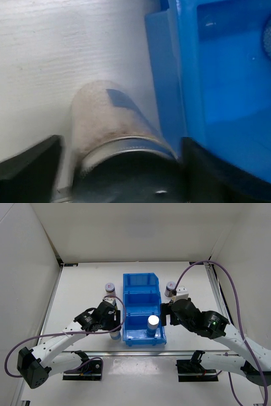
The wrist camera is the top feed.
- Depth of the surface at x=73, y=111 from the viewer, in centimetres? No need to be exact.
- Approx. 22 centimetres
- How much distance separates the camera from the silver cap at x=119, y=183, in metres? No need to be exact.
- Approx. 0.11 metres
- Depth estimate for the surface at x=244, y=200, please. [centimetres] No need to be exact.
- Approx. 6 centimetres
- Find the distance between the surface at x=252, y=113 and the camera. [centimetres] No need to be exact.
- Approx. 30 centimetres
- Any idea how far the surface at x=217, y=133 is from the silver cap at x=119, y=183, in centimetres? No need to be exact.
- Approx. 18 centimetres
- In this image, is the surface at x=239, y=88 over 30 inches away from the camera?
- No
